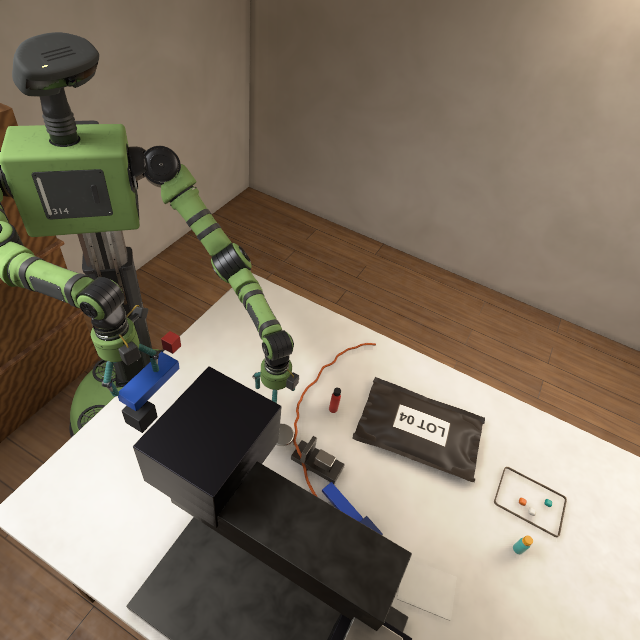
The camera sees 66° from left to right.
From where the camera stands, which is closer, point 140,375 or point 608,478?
point 140,375

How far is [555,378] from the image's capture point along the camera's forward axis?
2676mm

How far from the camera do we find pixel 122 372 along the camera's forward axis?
2.011 m

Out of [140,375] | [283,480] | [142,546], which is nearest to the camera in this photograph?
[283,480]

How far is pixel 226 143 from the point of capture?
3.137 metres

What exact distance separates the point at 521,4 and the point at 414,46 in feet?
1.697

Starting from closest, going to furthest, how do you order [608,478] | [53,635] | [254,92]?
[608,478]
[53,635]
[254,92]

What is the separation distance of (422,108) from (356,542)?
7.807 ft

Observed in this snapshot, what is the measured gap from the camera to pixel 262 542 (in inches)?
34.85

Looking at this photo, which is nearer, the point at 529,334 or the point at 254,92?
the point at 529,334

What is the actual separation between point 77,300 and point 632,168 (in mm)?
2494

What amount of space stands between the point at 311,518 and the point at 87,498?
2.165 ft

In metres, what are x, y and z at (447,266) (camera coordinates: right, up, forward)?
(0.823, 0.345, 3.188)

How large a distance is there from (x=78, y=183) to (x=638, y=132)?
7.680 ft

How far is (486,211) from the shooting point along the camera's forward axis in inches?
111.35

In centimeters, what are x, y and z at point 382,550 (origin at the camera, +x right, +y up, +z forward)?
(11.4, -42.0, 89.9)

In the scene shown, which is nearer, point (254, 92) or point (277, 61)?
point (277, 61)

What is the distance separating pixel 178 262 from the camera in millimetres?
2973

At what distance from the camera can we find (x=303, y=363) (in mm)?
1616

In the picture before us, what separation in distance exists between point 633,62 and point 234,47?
200.4 cm

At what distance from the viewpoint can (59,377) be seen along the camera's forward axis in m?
2.235

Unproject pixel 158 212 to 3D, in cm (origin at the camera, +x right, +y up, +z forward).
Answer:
(-92.8, 61.8, 283.8)

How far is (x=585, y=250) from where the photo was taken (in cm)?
268.6
